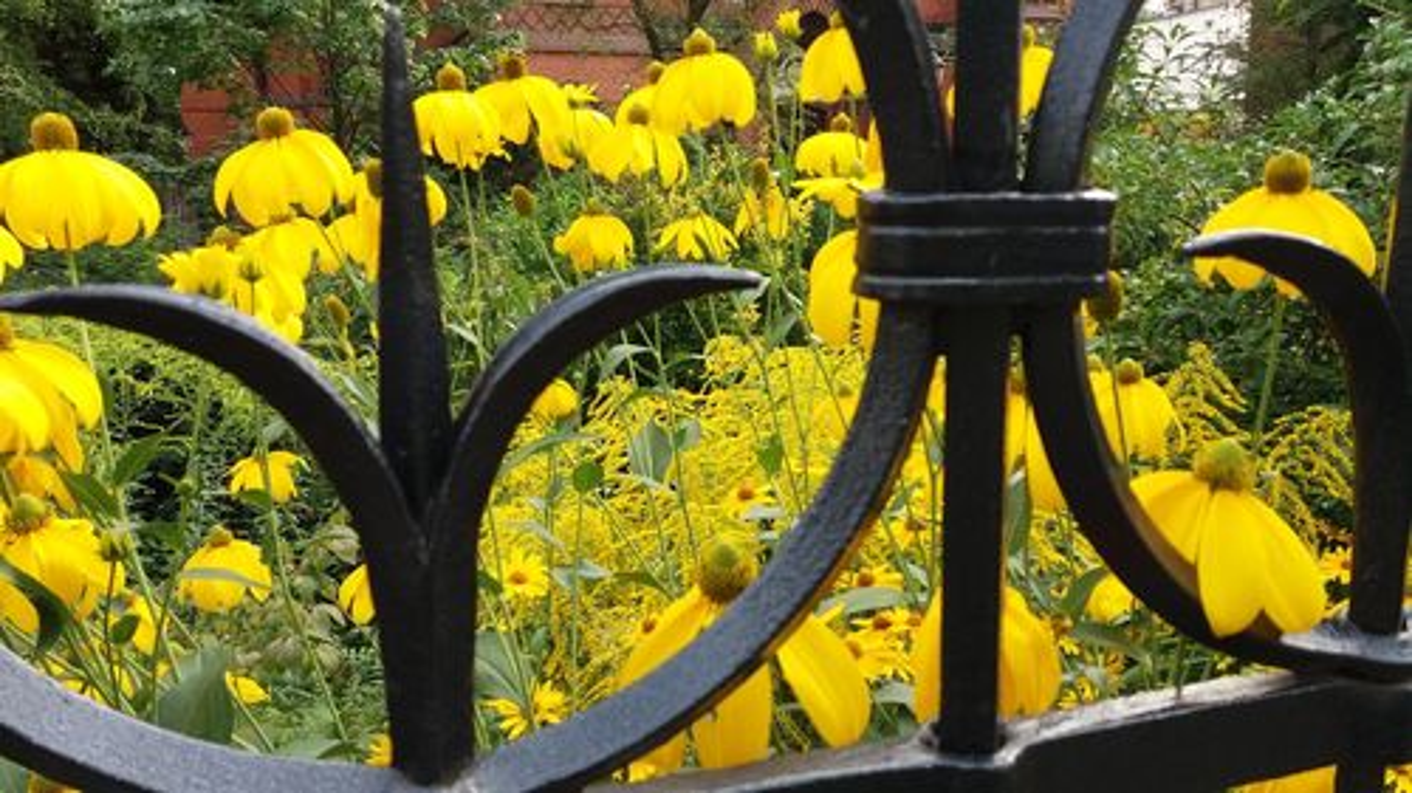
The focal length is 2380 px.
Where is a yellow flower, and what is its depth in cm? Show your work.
Location: (755, 695)
Edges: (662, 613), (857, 737)
Span in pixels = sqrt((857 - 662)^2 + (737 - 613)^2) = 231 px
True span: about 7.6 cm
Distance from the camera = focal length * true span / span in pixels = 2380 * 7.6 / 231 = 78.3 cm
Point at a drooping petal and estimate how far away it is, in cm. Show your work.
Location: (826, 681)
Edges: (800, 625), (854, 740)
Span in pixels = sqrt((854 - 800)^2 + (740 - 625)^2) = 127 px
True span: about 4.2 cm
Distance from the camera = focal length * true span / span in pixels = 2380 * 4.2 / 127 = 78.7 cm
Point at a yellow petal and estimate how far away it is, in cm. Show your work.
Location: (1229, 565)
Edges: (1227, 492), (1232, 633)
Span in pixels = sqrt((1232 - 1227)^2 + (633 - 492)^2) = 141 px
True span: about 4.6 cm
Distance from the camera = focal length * true span / span in pixels = 2380 * 4.6 / 141 = 77.6 cm
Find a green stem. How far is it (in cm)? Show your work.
Location: (1269, 373)
Edges: (1255, 452), (1283, 297)
Span in pixels = sqrt((1283 - 1255)^2 + (452 - 297)^2) = 158 px
True span: about 7.1 cm
Distance from the camera = focal length * true span / span in pixels = 2380 * 7.1 / 158 = 106.9 cm
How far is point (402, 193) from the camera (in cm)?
67.6
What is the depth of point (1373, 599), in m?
0.83
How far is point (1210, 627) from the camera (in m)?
0.78
